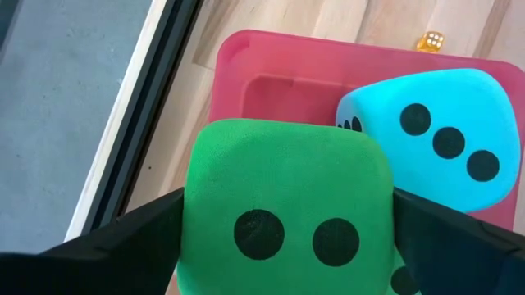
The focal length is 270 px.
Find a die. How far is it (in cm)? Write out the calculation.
Location: (431, 41)
Edges: (420, 40), (442, 44)
Size in pixels = sqrt((442 - 420)**2 + (44 - 40)**2) = 22 px
Actual size ~ 1.7 cm
Depth = focal length * actual size / size in pixels = 270 * 1.7 / 22 = 20.9 cm
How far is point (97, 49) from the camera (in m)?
1.065
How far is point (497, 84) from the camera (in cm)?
14.1
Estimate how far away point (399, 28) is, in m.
0.222
